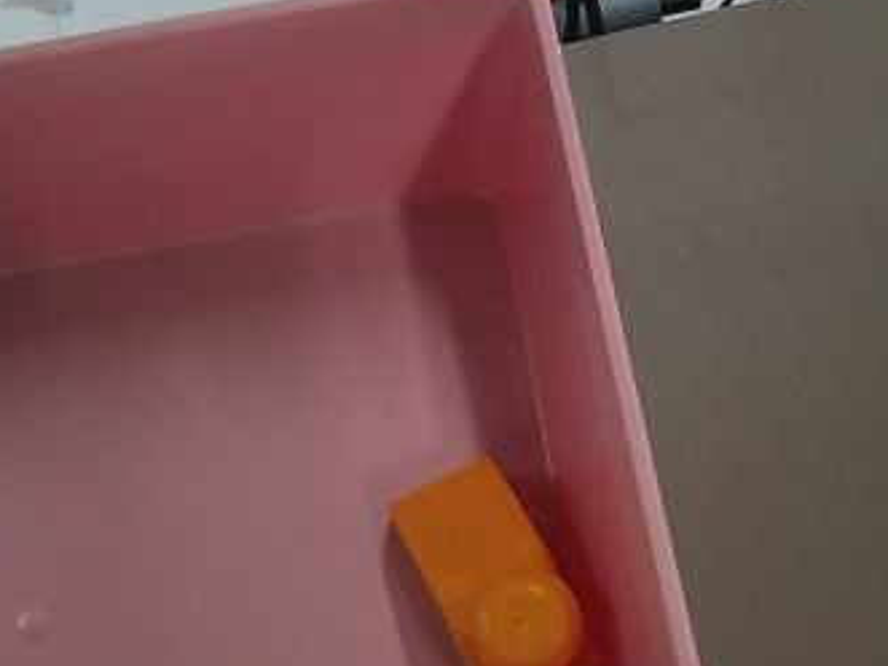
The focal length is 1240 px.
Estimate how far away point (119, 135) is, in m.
0.330
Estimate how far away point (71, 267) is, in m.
0.388
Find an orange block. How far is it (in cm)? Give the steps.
Pixel: (503, 597)
Edges: (441, 611), (550, 558)
Size in the image = sqrt((550 - 441)^2 + (611 - 558)^2) = 121 px
True size ≈ 3.0 cm
Depth = focal length * true size / size in the image = 1240 * 3.0 / 121 = 30.7 cm
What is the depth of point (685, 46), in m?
0.405
